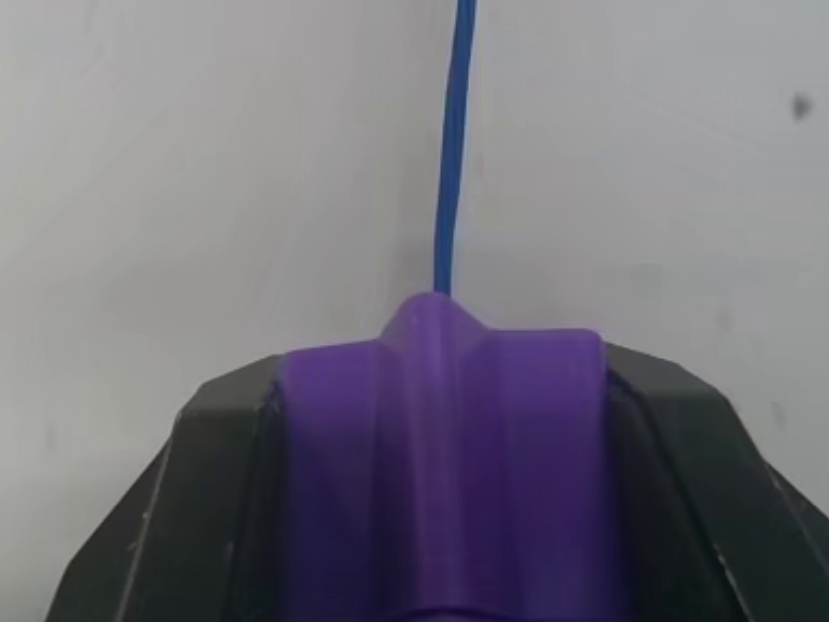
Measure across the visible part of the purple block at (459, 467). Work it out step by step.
True size: about 2.9 cm
Edges: (289, 471), (608, 464)
Size in the image = sqrt((608 - 289)^2 + (471 - 464)^2) = 319 px
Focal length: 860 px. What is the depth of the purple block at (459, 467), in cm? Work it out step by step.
Depth = focal length * true size / size in the image = 860 * 2.9 / 319 = 7.8 cm
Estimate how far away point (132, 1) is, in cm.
12.5
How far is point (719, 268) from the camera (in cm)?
10.3
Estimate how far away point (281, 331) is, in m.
0.106
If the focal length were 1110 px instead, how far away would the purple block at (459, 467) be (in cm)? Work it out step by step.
Depth = focal length * true size / size in the image = 1110 * 2.9 / 319 = 10.1 cm
